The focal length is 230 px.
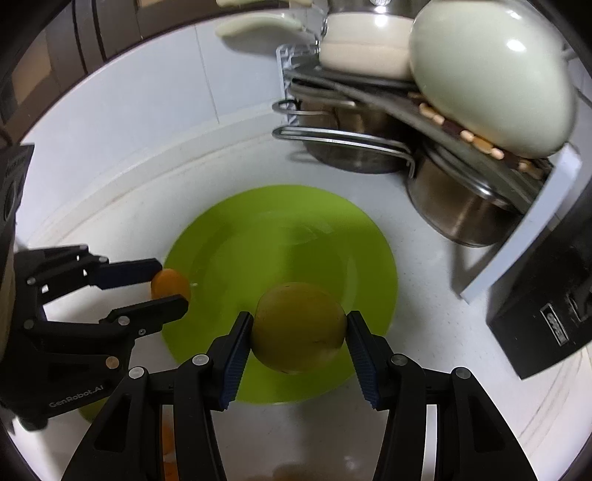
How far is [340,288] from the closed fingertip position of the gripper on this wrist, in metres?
0.07

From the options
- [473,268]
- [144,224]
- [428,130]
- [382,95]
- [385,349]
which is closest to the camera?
[385,349]

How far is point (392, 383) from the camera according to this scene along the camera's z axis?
6.6cm

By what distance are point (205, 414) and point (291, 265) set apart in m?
0.17

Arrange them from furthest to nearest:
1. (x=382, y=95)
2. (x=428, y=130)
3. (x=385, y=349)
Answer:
(x=382, y=95) → (x=428, y=130) → (x=385, y=349)

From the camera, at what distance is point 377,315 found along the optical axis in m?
0.17

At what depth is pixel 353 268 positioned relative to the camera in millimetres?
199

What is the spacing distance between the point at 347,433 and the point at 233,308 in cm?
14.2

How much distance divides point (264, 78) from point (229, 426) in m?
0.48

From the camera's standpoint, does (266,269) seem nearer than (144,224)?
Yes

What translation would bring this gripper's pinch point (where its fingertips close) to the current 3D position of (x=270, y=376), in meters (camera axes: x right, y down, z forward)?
(-0.022, 0.051, 0.019)

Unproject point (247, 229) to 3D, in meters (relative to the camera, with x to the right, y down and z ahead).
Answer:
(-0.056, -0.027, 0.242)

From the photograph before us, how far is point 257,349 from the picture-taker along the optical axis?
102 mm

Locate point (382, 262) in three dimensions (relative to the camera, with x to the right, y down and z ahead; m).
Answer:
(0.072, 0.007, 0.190)

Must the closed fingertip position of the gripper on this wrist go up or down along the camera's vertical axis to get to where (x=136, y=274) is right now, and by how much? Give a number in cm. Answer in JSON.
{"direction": "up", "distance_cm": 2.2}

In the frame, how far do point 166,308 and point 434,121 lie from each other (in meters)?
0.23

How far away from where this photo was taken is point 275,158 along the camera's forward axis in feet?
1.09

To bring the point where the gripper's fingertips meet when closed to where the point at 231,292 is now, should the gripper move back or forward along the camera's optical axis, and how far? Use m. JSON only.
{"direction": "forward", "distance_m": 0.071}

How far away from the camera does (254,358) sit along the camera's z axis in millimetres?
160

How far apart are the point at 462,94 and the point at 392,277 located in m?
0.15

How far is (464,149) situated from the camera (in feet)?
0.37

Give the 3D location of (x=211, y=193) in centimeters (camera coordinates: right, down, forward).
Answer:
(-12.4, -8.6, 29.6)

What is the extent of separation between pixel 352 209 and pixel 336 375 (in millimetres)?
158

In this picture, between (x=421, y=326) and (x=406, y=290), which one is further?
(x=406, y=290)

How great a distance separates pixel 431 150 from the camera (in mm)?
183

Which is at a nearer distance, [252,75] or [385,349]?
[385,349]

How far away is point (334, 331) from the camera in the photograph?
10.0 cm
